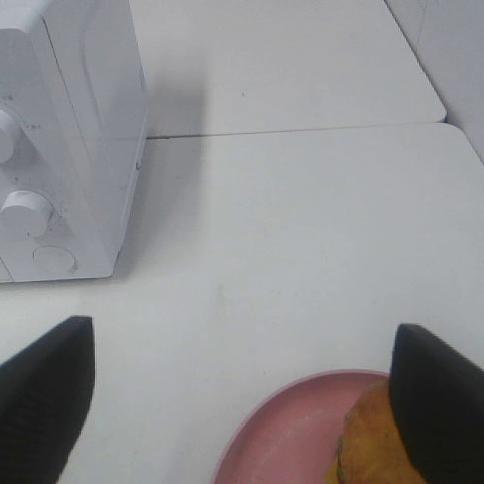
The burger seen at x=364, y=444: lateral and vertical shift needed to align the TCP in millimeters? right: 67; down: 143
